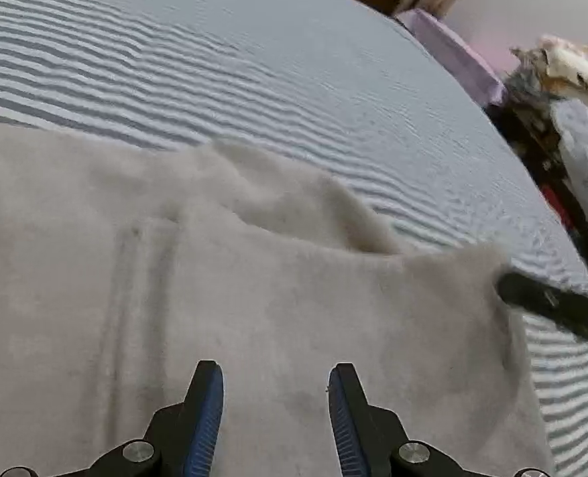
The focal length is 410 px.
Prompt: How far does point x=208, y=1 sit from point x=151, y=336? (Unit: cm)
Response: 53.2

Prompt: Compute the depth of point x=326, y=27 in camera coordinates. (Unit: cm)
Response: 73.9

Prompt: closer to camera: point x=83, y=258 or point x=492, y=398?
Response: point x=83, y=258

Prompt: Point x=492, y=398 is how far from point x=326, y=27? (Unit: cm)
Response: 73.0

